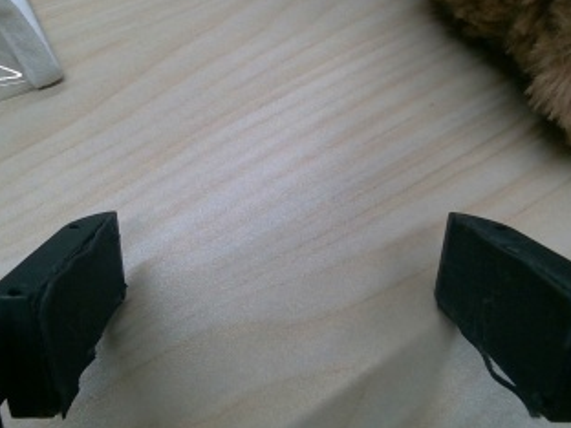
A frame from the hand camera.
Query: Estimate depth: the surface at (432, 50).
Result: around 149 mm
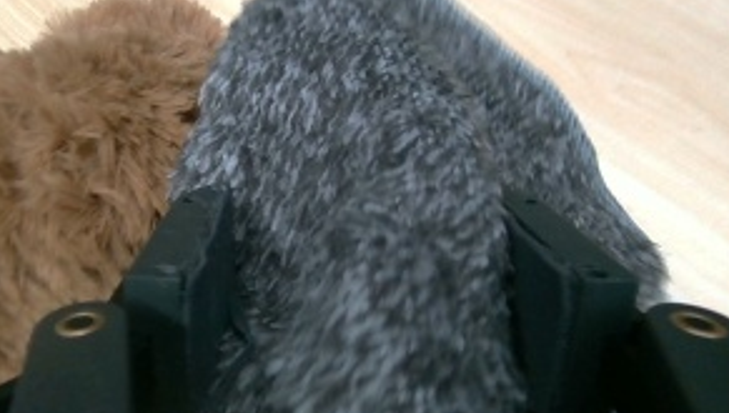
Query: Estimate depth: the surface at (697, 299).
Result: around 222 mm
